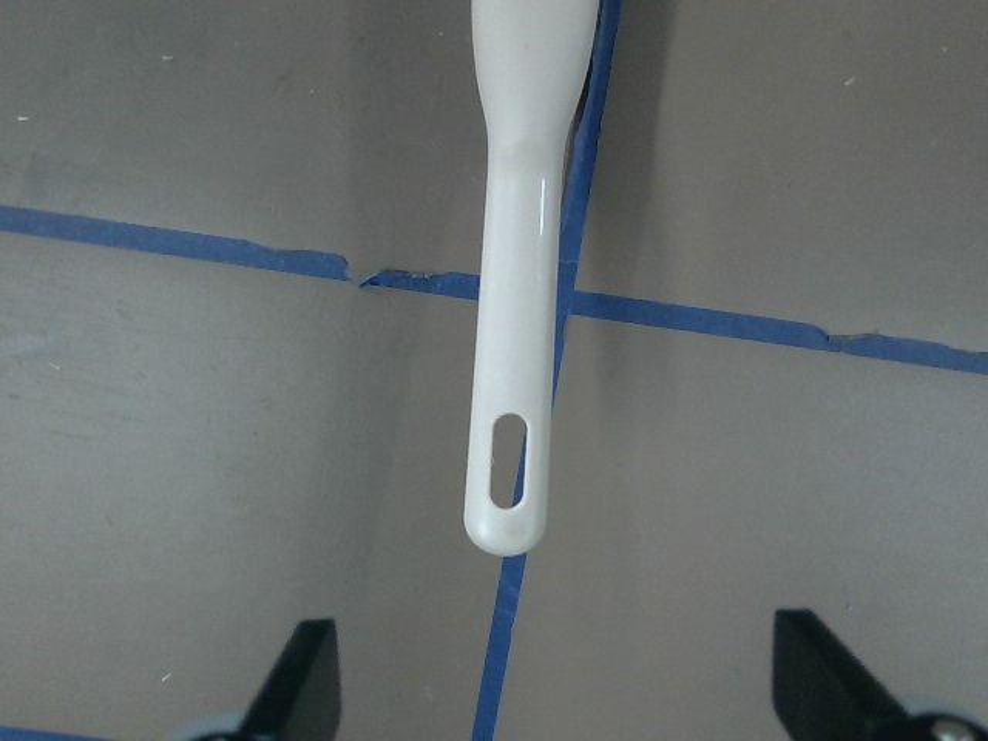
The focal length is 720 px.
### how far to the brush handle located at (533, 45) from the fingertips
Give it in metres. Reply in plain English.
Roughly 0.160 m.

